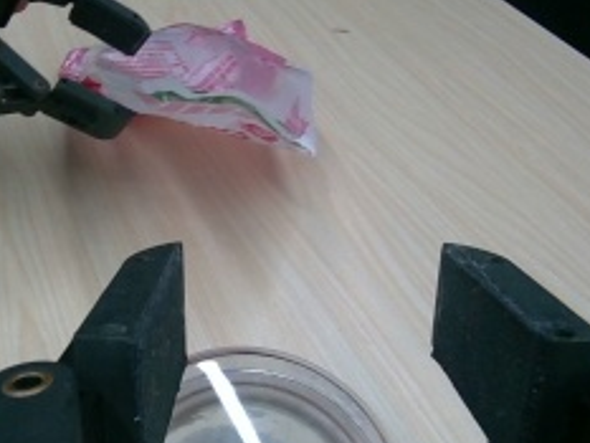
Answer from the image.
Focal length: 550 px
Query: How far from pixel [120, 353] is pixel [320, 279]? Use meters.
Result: 0.239
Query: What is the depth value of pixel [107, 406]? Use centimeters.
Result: 6.9
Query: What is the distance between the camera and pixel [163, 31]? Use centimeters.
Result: 34.1
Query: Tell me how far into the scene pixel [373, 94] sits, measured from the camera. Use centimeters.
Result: 44.0
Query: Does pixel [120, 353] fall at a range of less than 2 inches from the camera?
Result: No
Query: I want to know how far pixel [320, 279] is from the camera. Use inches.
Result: 12.0
